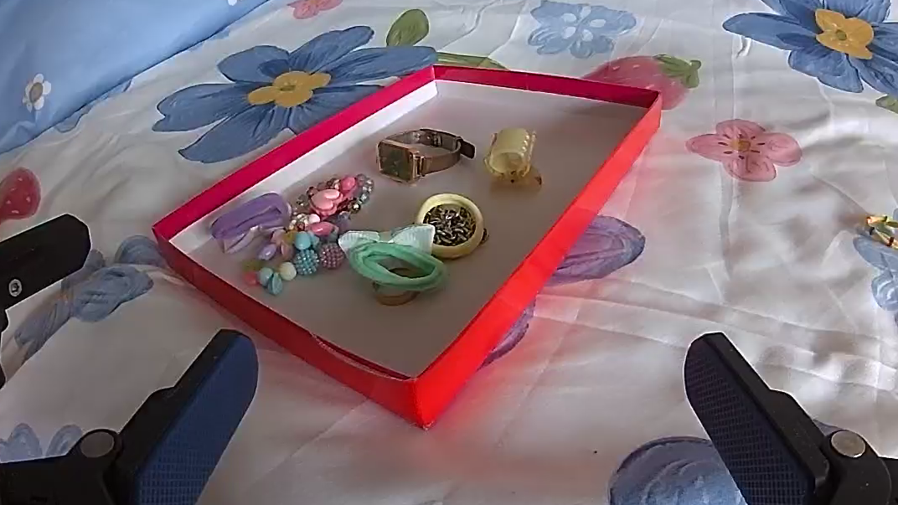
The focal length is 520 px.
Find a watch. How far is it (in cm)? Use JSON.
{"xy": [403, 157], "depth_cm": 32.4}
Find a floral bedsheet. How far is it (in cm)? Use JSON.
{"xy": [873, 12], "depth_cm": 44.8}
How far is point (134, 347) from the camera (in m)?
0.187
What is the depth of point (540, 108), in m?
0.398
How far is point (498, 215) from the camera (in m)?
0.285
